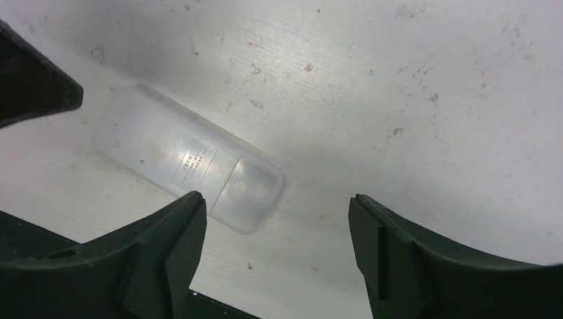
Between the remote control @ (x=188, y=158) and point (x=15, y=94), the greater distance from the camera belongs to the remote control @ (x=188, y=158).
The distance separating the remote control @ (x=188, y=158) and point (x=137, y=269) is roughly 14 cm.
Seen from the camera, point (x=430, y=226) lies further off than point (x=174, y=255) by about 12 cm.
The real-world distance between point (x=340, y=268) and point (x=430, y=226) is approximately 7 cm.
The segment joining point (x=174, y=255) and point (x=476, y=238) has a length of 22 cm.
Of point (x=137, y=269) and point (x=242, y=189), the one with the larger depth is point (x=242, y=189).
